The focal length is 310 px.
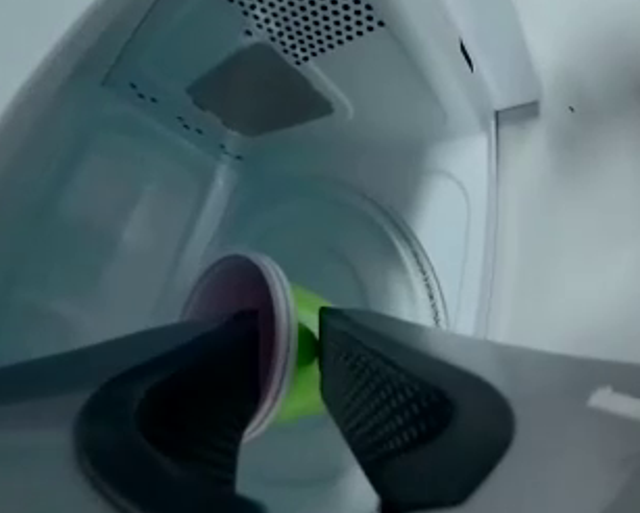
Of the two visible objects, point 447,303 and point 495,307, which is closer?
point 447,303

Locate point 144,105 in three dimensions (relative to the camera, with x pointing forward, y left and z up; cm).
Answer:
(22.2, 15.1, 12.2)

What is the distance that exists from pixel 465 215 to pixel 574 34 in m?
0.199

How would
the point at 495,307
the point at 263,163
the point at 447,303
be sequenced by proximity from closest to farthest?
the point at 447,303 < the point at 495,307 < the point at 263,163

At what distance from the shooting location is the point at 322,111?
187 mm

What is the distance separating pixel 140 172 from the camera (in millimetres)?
243

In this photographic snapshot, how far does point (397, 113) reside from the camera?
0.170 m

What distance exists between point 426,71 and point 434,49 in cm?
1.2

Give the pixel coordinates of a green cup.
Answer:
(299,365)

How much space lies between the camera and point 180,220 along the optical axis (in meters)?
0.282

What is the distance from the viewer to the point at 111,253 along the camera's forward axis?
24.0 centimetres

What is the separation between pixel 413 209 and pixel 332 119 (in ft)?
0.258

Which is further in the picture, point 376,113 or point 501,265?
point 501,265

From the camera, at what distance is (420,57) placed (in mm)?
122

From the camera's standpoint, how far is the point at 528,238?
7.42 inches

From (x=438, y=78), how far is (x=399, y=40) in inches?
1.18

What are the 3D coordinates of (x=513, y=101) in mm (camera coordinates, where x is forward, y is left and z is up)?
(183, -139, 99)

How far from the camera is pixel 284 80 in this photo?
0.165 meters
